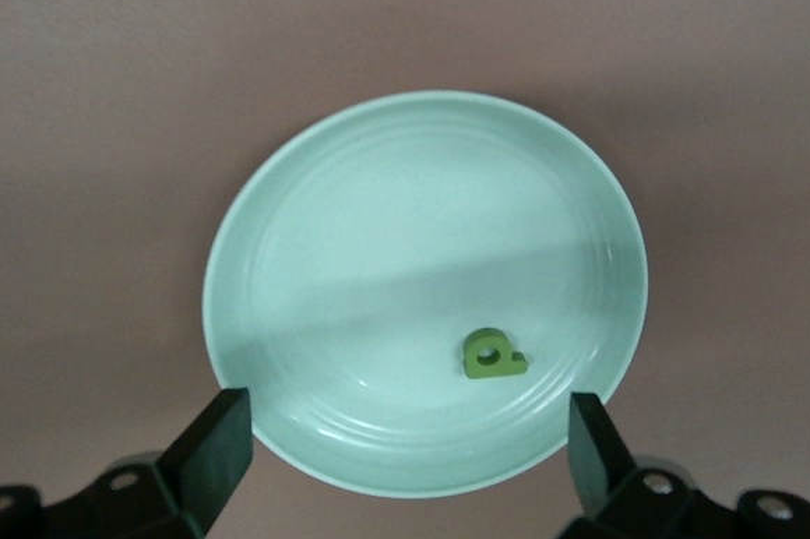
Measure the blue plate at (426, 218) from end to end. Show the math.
Real size ≈ 19.6 cm
Opposite edges: (204, 293), (645, 293)
Apparent size = 645 − 204 = 441 px
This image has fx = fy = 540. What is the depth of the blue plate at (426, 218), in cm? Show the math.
Distance = focal length × real size ÷ apparent size = 540 × 19.6 ÷ 441 = 24.0 cm
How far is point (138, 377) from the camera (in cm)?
25.6
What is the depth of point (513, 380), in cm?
28.0
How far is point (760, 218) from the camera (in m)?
0.283
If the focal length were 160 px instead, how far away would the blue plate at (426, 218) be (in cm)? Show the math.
Distance = focal length × real size ÷ apparent size = 160 × 19.6 ÷ 441 = 7.1 cm
